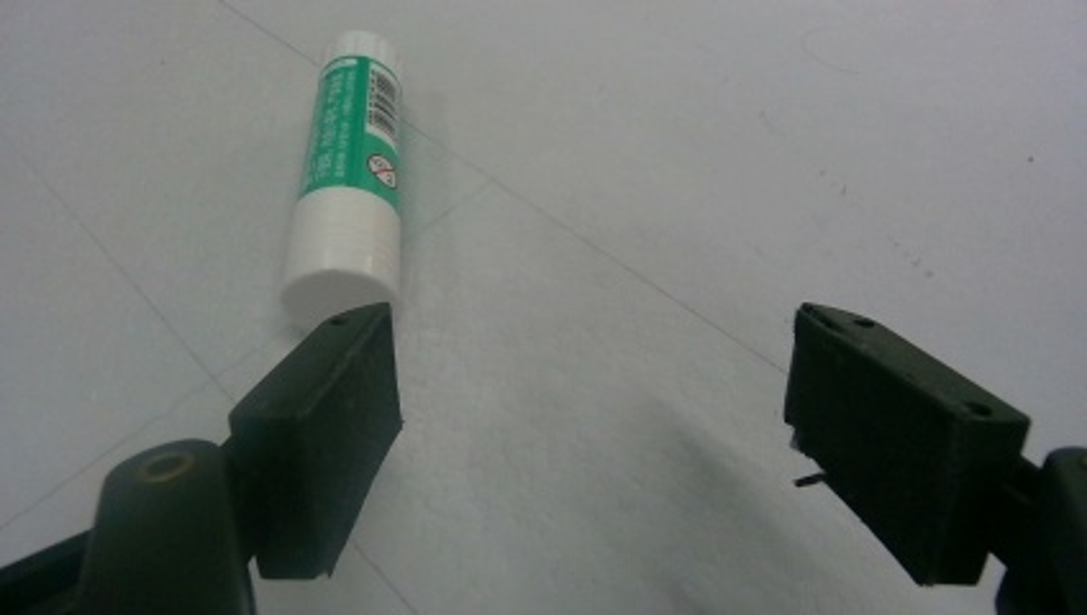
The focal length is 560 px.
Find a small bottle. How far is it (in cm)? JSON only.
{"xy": [342, 275], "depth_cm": 11.8}
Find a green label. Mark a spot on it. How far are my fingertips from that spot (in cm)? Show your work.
Where the fingertips would meet: pixel (586, 339), depth ~ 11.2 cm
Green label: pixel (352, 160), depth ~ 13.6 cm
Forward = object depth - fingertip depth = 13.6 - 11.2 = 2.4 cm
Right of the fingertips ~ -5.5 cm
Down from the fingertips ~ -4.2 cm
Straight-line distance = sqrt(forward**2 + right**2 + down**2) = sqrt(2.4**2 + (-5.5)**2 + (-4.2)**2) = 7.3 cm
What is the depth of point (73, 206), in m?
0.159
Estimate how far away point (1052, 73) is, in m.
0.216
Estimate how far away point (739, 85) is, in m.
0.202
